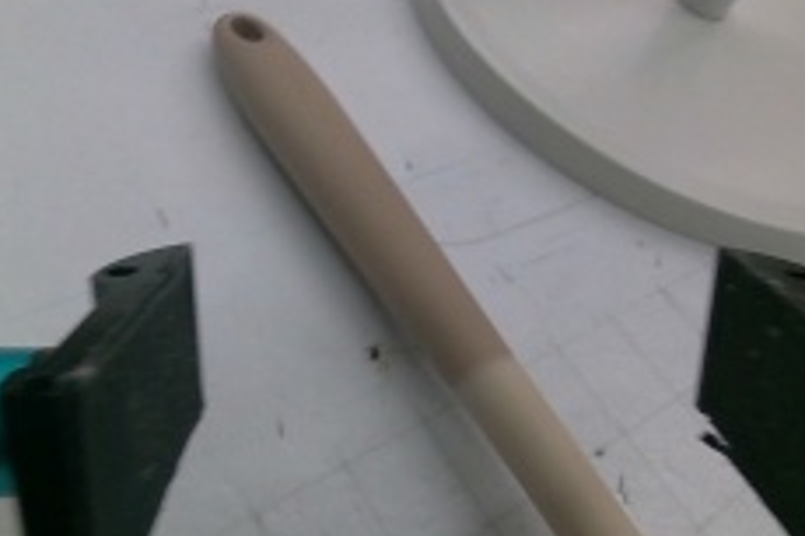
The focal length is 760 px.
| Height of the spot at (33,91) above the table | 0 mm. |
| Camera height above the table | 141 mm. |
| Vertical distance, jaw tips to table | 51 mm. |
